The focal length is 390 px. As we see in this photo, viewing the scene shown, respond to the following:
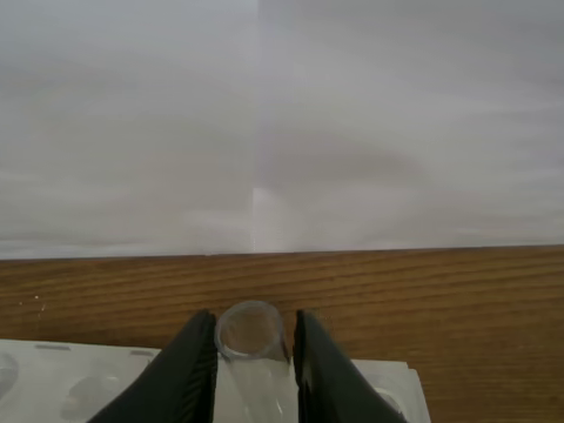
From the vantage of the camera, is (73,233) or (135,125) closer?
(135,125)

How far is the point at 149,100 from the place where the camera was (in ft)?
0.707

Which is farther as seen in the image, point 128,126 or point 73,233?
point 73,233

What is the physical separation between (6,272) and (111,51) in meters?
0.184

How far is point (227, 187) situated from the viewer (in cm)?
25.5

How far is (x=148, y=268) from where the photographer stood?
10.78 inches

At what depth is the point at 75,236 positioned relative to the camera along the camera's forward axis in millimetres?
269

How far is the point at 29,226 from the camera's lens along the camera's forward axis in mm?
261

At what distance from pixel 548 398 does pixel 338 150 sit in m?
0.180

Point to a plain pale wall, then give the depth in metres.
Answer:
(256, 118), 0.228 metres

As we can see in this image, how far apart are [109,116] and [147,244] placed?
9.9 cm

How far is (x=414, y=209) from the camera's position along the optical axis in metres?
0.282

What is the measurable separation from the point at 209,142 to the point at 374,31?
4.34 inches

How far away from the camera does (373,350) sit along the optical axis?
9.20 inches

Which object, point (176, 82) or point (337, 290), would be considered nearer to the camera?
point (176, 82)

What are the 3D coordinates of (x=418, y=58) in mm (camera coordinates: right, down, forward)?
(75, -84, 217)

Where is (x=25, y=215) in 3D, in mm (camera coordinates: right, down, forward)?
(-180, 3, 256)

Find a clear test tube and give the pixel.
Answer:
(253, 335)

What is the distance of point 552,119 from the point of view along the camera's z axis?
25.0 cm
